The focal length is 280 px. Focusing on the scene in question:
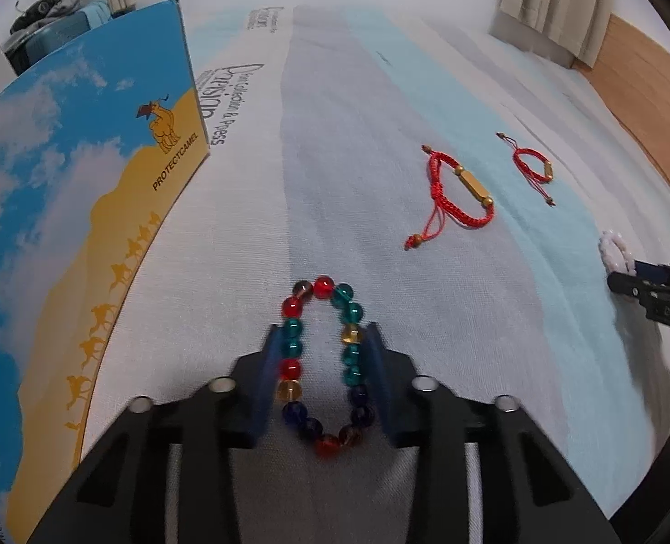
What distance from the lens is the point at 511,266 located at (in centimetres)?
15.1

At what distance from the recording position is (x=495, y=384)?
4.52 inches

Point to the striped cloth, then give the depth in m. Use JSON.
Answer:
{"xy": [243, 251], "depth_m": 0.139}

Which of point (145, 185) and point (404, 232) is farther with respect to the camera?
point (404, 232)

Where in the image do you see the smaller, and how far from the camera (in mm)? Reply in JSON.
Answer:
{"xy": [531, 163], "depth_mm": 225}

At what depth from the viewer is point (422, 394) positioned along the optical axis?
7.3cm

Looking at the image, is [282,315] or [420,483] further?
[282,315]

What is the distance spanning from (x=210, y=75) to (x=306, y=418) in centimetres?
43.9

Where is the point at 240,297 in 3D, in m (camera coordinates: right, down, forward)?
(-0.044, 0.012, 0.126)

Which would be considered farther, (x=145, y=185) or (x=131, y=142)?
(x=145, y=185)

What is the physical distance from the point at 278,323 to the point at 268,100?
24.0cm

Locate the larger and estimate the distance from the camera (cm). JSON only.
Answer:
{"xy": [461, 192], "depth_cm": 17.9}

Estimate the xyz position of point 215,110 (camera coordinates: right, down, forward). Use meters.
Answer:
(-0.122, -0.167, 0.234)

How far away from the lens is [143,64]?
81mm

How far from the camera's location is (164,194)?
0.453 ft

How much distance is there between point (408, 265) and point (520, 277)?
0.08m

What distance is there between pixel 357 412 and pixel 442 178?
0.16 m

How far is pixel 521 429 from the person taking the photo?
0.05 m

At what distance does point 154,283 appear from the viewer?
0.12 meters

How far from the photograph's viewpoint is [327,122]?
220 mm
